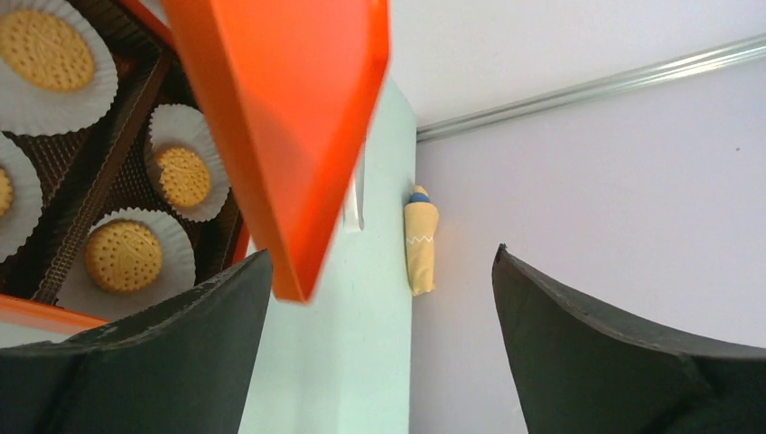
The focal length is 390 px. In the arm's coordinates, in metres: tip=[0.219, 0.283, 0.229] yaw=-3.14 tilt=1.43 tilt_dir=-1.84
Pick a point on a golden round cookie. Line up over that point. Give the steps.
Golden round cookie: at (123, 252)
Going straight down, the gripper lands at: (88, 301)
Error right in the picture ≈ 0.011 m
Error up in the picture ≈ 0.034 m
Picture right, in the arm's axes = (cos(yaw), sin(yaw)) = (cos(-3.14), sin(-3.14)) = (-1.000, -0.002)
Picture up, in the arm's axes = (-sin(yaw), cos(yaw)) = (0.002, -1.000)
Move = error right × picture right + error up × picture up = 0.011 × (-1.000, -0.002) + 0.034 × (0.002, -1.000) = (-0.011, -0.034) m
Target = tip + move = (0.219, 0.283) + (-0.011, -0.034) = (0.208, 0.249) m
Length of the move = √((-0.011)² + (-0.034)²) = 0.036 m
Lined up to begin with (within 0.02 m)? 0.036 ≥ 0.02, so no
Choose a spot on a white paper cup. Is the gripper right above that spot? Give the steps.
White paper cup: at (46, 112)
Going straight down, the gripper lands at: (88, 301)
Error right in the picture ≈ -0.051 m
Error up in the picture ≈ 0.108 m
Picture right, in the arm's axes = (cos(yaw), sin(yaw)) = (cos(-3.14), sin(-3.14)) = (-1.000, -0.002)
Picture up, in the arm's axes = (-sin(yaw), cos(yaw)) = (0.002, -1.000)
Move = error right × picture right + error up × picture up = -0.051 × (-1.000, -0.002) + 0.108 × (0.002, -1.000) = (0.051, -0.108) m
Target = tip + move = (0.219, 0.283) + (0.051, -0.108) = (0.270, 0.175) m
Length of the move = √(0.051² + (-0.108)²) = 0.119 m
Lined up (within 0.02 m)? 0.119 ≥ 0.02, so no
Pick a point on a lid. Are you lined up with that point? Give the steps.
Lid: at (312, 80)
Going straight down, the gripper lands at: (88, 301)
Error right in the picture ≈ 0.026 m
Error up in the picture ≈ 0.132 m
Picture right, in the arm's axes = (cos(yaw), sin(yaw)) = (cos(-3.14), sin(-3.14)) = (-1.000, -0.002)
Picture up, in the arm's axes = (-sin(yaw), cos(yaw)) = (0.002, -1.000)
Move = error right × picture right + error up × picture up = 0.026 × (-1.000, -0.002) + 0.132 × (0.002, -1.000) = (-0.026, -0.132) m
Target = tip + move = (0.219, 0.283) + (-0.026, -0.132) = (0.193, 0.151) m
Length of the move = √((-0.026)² + (-0.132)²) = 0.135 m
Lined up (within 0.02 m)? 0.135 ≥ 0.02, so no
